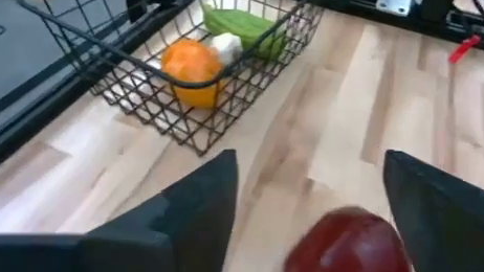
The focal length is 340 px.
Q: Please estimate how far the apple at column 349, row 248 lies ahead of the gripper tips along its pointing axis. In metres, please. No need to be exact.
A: 0.08 metres from the fingertips.
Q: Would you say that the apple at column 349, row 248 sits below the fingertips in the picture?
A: Yes.
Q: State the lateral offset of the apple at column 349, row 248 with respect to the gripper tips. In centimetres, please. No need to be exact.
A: Close to 3 centimetres to the right.
